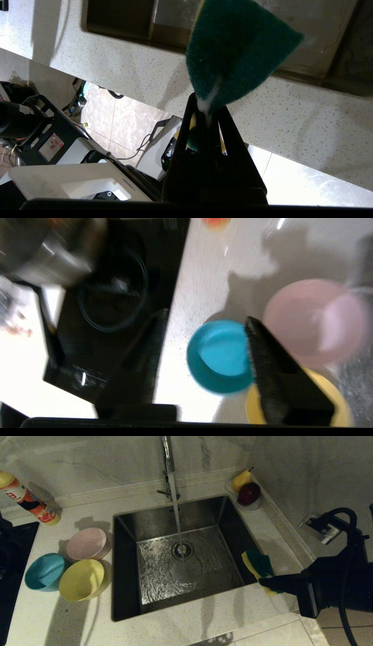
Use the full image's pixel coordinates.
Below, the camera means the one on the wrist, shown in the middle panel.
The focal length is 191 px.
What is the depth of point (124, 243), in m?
0.45
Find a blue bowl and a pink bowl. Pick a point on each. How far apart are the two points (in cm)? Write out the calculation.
Blue bowl: at (218, 354), depth ≈ 34.0 cm
Pink bowl: at (314, 320), depth ≈ 31.1 cm
Offset across the image ≈ 16.5 cm
Depth offset = 34.0 - 31.1 = 2.9 cm
Total distance = sqrt(offset across the image^2 + depth offset^2) = sqrt(16.5^2 + 2.9^2) = 16.8 cm
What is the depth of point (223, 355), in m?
0.34
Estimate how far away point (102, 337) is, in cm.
43.5
